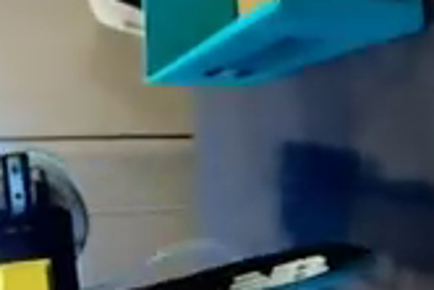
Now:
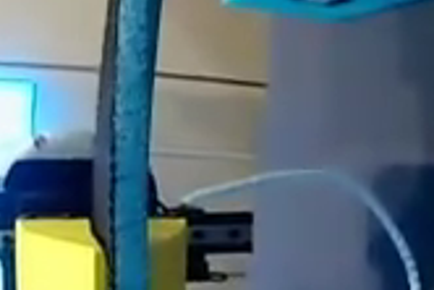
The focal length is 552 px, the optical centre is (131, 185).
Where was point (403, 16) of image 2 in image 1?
[299, 81]
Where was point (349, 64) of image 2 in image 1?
[259, 123]
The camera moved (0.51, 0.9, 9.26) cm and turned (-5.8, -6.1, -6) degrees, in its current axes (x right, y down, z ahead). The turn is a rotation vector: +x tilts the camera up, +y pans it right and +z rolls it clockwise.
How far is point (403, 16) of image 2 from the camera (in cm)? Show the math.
Match in image 1: (299, 81)
Lens distortion: too large to triangulate
Estimated depth: about 47.0 cm
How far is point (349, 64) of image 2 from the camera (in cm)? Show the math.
Match in image 1: (259, 123)
Lens distortion: too large to triangulate
Estimated depth: about 58.5 cm
